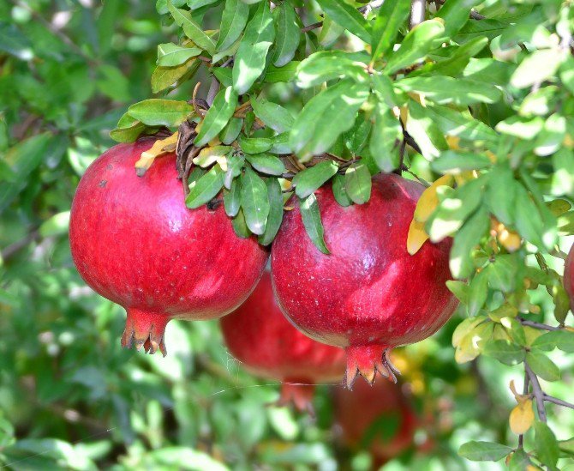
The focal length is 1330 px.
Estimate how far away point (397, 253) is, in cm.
63.2
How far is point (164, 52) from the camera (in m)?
0.656
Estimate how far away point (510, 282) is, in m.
0.611
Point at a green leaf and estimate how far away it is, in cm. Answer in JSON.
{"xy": [451, 89], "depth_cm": 57.5}
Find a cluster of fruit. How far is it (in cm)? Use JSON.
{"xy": [228, 268], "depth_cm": 65.1}
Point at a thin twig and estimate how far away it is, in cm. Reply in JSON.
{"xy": [523, 394], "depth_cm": 65.7}
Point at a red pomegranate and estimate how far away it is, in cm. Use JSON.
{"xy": [157, 247], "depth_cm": 62.7}
